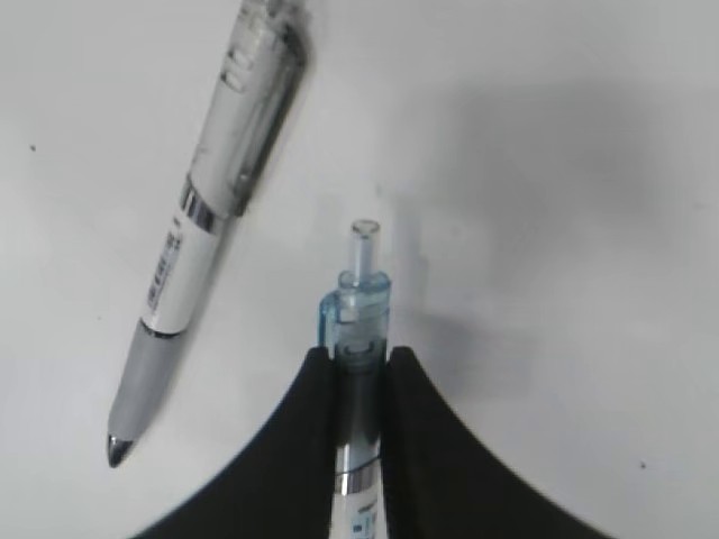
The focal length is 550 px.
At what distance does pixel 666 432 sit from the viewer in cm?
14.4

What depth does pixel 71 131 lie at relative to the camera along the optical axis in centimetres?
13.1

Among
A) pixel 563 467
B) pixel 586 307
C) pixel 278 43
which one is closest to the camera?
pixel 278 43

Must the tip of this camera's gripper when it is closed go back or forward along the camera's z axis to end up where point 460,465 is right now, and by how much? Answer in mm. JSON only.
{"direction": "back", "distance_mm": 46}

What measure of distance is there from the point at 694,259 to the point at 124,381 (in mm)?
144

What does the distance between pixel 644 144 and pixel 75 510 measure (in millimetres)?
203

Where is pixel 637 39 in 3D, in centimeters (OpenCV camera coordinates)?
(5.3, -4.0, 10.8)

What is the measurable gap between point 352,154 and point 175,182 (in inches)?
1.71

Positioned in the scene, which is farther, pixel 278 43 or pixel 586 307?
pixel 586 307

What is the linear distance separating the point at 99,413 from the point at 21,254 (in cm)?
5.3

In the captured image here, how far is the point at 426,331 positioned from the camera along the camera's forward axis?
14.0 centimetres

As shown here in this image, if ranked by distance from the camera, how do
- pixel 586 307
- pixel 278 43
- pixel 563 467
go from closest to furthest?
pixel 278 43 < pixel 586 307 < pixel 563 467

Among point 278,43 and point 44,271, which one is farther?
point 44,271

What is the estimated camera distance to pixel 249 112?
0.383 feet

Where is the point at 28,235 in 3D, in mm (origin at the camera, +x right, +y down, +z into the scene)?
(-87, -3, 144)

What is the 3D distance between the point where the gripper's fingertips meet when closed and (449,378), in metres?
0.035

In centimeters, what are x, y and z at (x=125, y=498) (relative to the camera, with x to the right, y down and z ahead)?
(-7.7, 8.1, 18.1)

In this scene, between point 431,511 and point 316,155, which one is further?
point 316,155

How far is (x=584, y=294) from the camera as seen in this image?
0.131 m

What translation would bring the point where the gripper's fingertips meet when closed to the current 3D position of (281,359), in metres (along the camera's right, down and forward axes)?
(-0.021, 0.005, 0.029)

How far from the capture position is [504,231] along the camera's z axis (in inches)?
5.00

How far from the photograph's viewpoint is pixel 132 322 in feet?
0.497

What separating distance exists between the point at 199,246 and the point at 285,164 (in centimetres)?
2.8

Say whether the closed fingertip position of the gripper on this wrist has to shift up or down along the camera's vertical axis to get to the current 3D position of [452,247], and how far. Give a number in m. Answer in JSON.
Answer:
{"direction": "up", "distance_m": 0.026}

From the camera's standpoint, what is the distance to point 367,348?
4.22 inches

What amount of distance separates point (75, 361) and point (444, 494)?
0.131 metres

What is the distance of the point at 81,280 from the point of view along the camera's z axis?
5.83 inches
